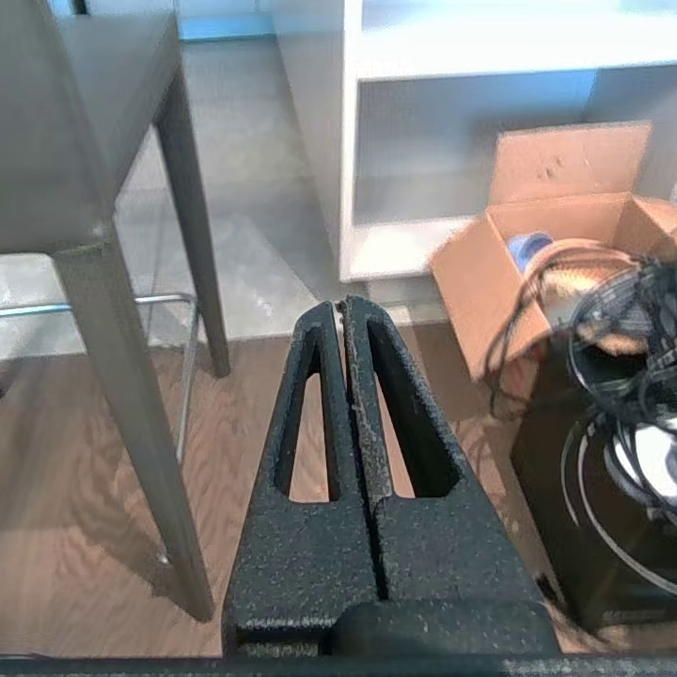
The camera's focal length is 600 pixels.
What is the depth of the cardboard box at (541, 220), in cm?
95.8
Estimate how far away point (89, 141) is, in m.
0.368
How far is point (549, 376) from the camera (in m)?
0.768
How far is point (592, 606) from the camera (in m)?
0.688
